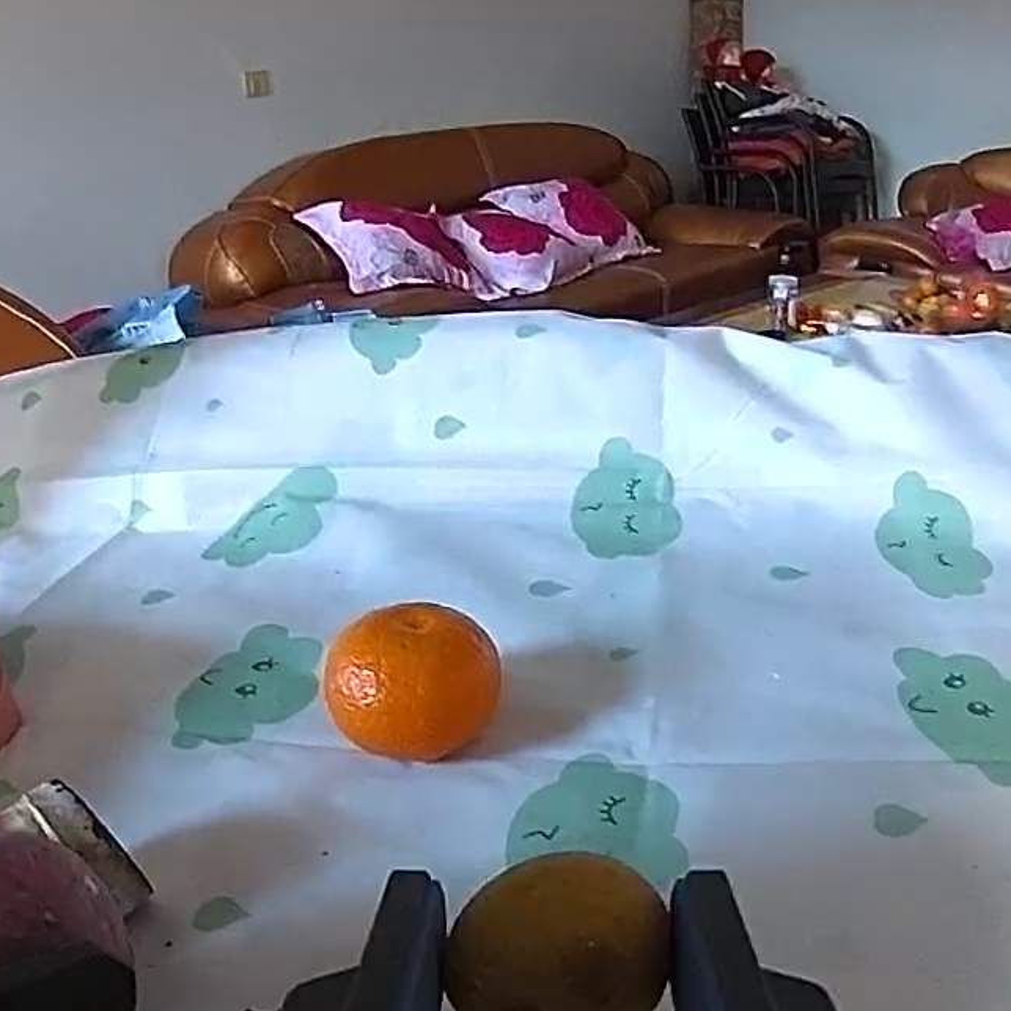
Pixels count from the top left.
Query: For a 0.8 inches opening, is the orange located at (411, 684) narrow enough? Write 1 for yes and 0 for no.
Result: 0
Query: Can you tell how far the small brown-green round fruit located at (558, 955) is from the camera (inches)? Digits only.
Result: 4.3
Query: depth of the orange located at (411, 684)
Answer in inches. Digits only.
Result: 9.7
